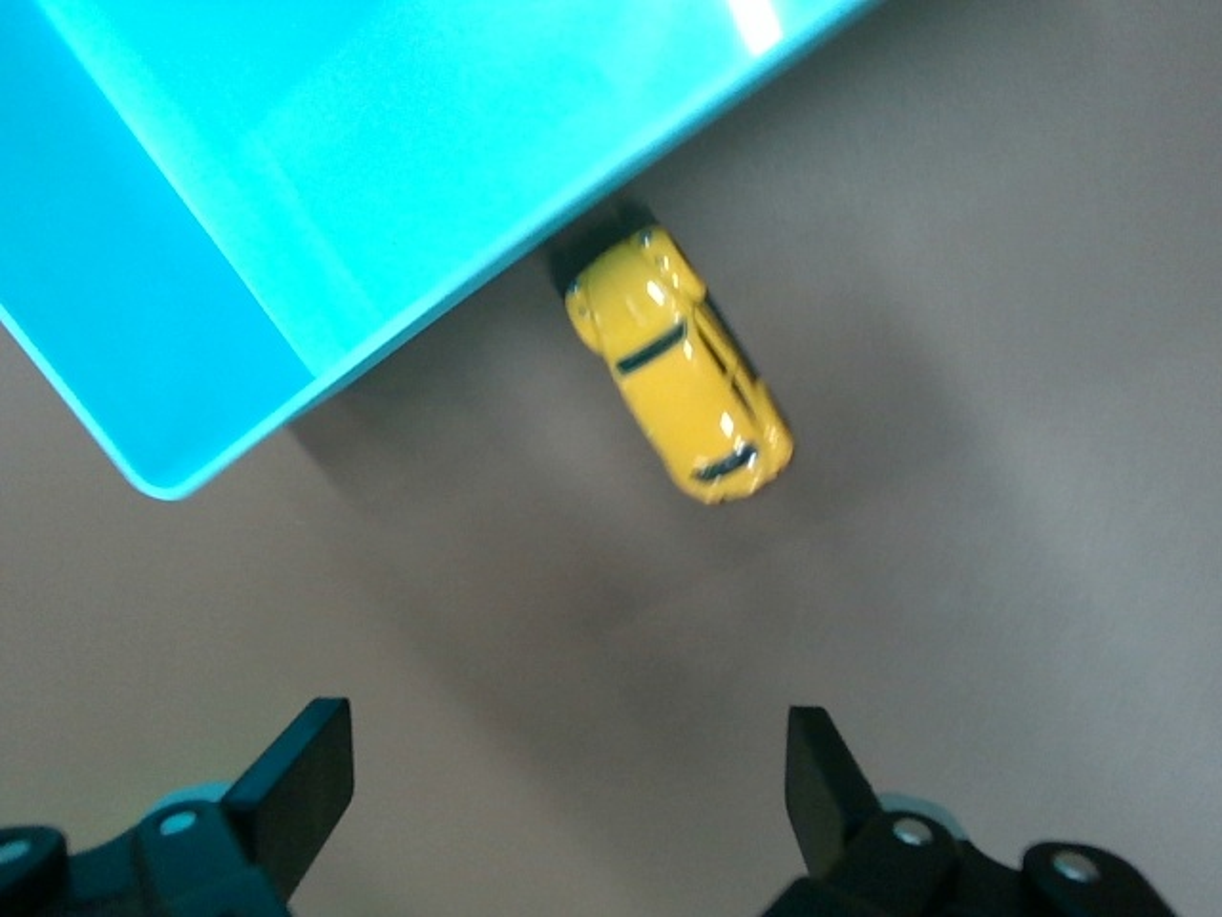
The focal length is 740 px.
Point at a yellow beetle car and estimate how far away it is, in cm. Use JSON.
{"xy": [638, 306], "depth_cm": 26.3}
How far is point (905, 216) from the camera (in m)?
0.259
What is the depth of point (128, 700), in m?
0.406
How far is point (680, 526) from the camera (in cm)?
31.4
